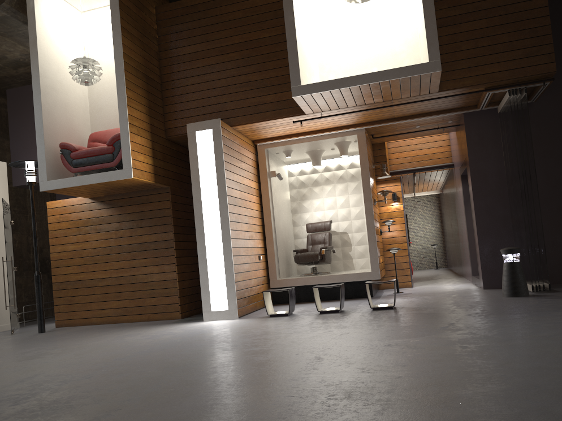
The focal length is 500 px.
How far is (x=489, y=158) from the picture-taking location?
8.52 meters

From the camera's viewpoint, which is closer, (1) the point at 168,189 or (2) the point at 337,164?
(1) the point at 168,189

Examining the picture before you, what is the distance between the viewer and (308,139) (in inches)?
363

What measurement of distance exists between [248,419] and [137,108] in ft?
20.1

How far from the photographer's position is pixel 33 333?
8.22 metres

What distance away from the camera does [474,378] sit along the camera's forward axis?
2.99 m

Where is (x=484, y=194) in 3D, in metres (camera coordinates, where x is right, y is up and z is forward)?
(3.45, 0.28, 8.50)

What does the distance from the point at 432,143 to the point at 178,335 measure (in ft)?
26.0

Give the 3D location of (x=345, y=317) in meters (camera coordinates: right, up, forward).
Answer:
(0.83, -1.39, 6.42)

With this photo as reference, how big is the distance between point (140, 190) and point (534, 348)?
6648 millimetres

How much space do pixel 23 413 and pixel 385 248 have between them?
8198mm

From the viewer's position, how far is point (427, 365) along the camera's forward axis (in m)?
3.43

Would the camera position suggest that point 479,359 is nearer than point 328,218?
Yes

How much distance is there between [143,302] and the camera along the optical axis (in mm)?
8450

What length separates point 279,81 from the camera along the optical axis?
8101 mm

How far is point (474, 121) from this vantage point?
864cm

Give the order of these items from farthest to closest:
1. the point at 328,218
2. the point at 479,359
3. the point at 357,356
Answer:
1. the point at 328,218
2. the point at 357,356
3. the point at 479,359

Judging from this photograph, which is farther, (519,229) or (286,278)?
(286,278)

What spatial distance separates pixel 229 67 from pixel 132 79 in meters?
1.58

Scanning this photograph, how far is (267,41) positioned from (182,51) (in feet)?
4.89

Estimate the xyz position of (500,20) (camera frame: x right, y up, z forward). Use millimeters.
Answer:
(3153, 2730, 7307)

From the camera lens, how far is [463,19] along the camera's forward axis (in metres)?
7.44

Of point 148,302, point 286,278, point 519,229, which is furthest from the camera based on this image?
point 286,278
